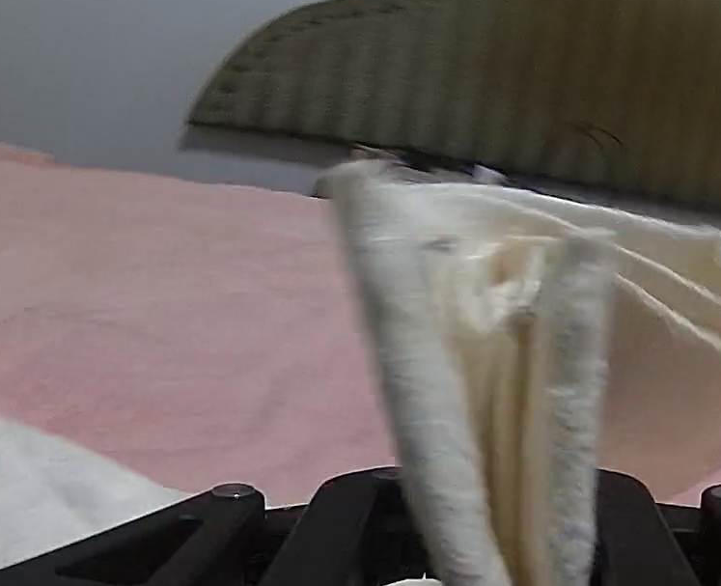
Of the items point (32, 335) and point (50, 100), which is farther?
point (50, 100)

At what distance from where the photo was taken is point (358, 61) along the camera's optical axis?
57.25 inches

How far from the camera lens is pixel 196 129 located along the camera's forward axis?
156.3cm

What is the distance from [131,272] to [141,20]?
1.221 metres

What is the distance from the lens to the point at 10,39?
1.534 meters

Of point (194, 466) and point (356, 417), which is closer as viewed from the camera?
point (194, 466)

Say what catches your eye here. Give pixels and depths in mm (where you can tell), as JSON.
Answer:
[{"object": "olive padded headboard", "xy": [633, 57], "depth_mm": 1389}, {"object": "pants", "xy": [515, 355]}]

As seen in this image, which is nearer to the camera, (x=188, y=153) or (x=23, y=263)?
(x=23, y=263)

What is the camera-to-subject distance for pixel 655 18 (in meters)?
1.360

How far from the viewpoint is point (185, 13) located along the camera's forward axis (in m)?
1.494

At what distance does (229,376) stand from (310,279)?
17.8 cm

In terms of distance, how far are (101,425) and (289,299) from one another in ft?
0.673

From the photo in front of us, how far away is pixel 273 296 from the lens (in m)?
0.488

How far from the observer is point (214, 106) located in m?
1.504

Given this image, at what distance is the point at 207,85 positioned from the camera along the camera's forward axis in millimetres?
1498

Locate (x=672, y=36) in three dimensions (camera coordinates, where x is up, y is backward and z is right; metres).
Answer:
(0.553, -1.365, 0.650)

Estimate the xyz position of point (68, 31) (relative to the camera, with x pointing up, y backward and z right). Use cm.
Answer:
(59.6, -152.2, -70.7)

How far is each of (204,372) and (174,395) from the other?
0.032m
